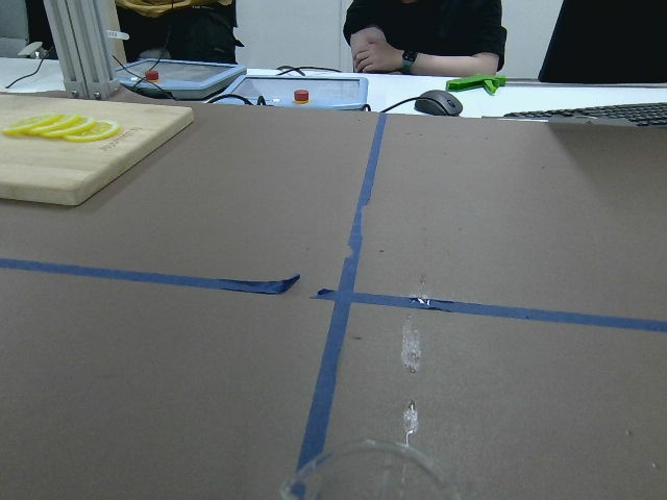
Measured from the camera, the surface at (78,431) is 22.2 cm away.
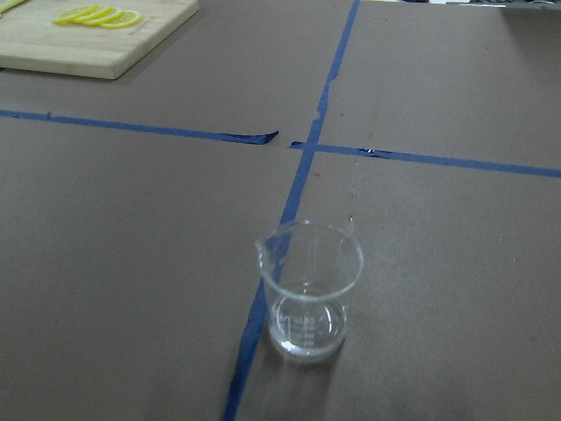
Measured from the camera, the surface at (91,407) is 20.2 cm away.
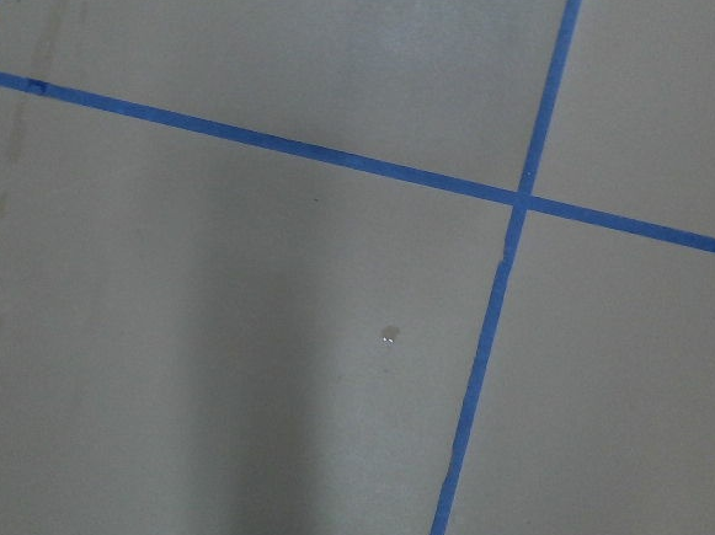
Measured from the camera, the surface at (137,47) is 39.6 cm away.
